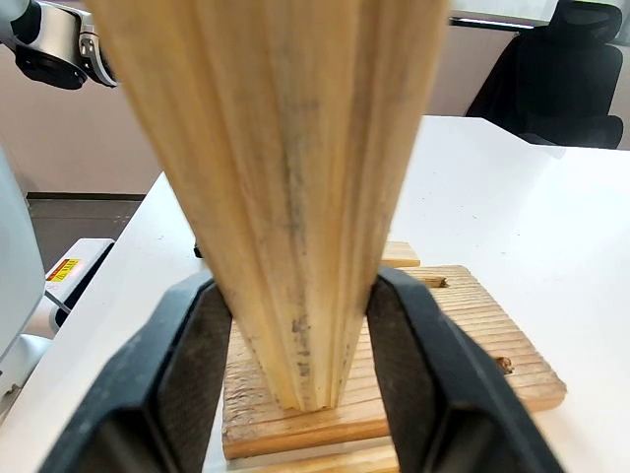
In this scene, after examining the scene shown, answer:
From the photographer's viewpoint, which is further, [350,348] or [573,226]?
[573,226]

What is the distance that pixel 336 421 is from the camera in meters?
0.149

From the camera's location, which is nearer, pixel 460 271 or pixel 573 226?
pixel 460 271

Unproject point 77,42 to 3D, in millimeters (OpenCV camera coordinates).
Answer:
(-246, -223, 311)

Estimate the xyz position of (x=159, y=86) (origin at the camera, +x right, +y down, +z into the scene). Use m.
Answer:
(-0.023, -0.025, 0.045)

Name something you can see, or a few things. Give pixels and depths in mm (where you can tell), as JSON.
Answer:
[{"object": "black office chair", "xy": [581, 74]}, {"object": "raised leg", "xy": [286, 197], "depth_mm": 58}]

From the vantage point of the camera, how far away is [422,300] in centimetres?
7.2

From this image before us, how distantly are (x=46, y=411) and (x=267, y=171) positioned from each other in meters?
0.248

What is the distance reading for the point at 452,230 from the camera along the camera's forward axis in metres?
0.379

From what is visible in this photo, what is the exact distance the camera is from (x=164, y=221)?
362mm

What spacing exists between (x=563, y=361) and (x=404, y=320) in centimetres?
26.3

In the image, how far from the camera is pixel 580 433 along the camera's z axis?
0.199 metres

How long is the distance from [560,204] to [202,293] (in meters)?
0.547

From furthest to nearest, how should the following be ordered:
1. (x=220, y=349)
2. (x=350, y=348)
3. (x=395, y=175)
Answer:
(x=350, y=348) > (x=220, y=349) > (x=395, y=175)

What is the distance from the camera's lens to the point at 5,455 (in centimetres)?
17.2

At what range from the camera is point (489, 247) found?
353 millimetres

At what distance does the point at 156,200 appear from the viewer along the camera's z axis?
0.398 m

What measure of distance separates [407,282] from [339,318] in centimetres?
2.2
